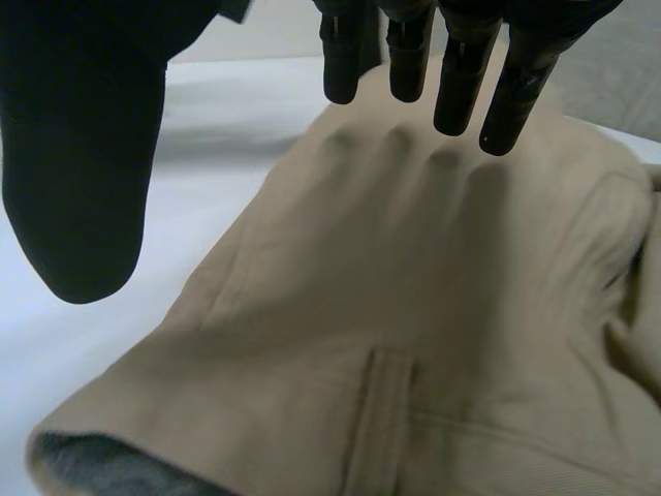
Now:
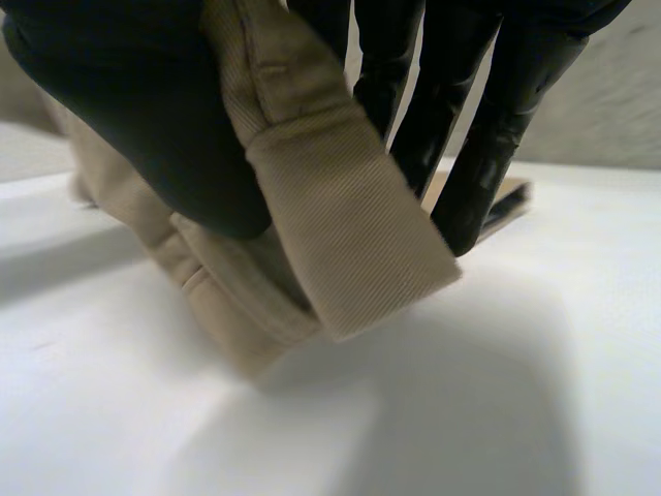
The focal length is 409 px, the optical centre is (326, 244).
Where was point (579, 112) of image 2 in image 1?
out of view
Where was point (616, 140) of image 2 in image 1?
out of view
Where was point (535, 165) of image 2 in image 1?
[658, 145]
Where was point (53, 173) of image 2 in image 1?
[213, 60]
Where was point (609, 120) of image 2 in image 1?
out of view
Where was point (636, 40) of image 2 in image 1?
out of view
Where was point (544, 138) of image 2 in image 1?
out of view
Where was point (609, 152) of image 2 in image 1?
out of view
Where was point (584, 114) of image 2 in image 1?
out of view
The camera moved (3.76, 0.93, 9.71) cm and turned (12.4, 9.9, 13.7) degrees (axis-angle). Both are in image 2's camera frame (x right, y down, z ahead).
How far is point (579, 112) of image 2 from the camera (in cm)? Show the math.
In image 1: out of view, so can't triangulate
Depth: about 54.2 cm
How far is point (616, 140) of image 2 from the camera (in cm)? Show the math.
In image 1: out of view, so can't triangulate
Depth: about 53.2 cm
